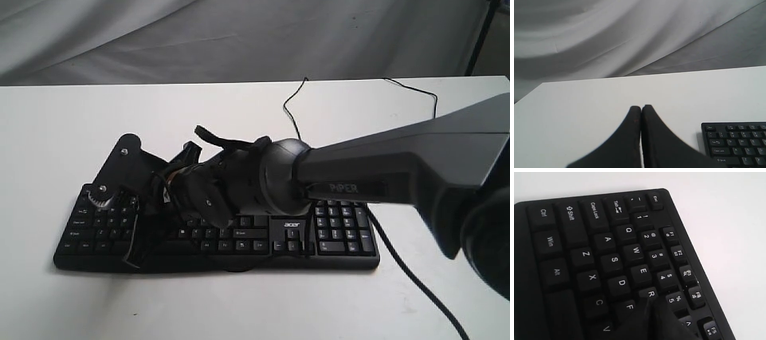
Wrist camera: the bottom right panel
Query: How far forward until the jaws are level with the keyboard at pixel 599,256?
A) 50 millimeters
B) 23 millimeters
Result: A
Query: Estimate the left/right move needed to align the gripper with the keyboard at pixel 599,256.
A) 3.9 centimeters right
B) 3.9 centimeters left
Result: B
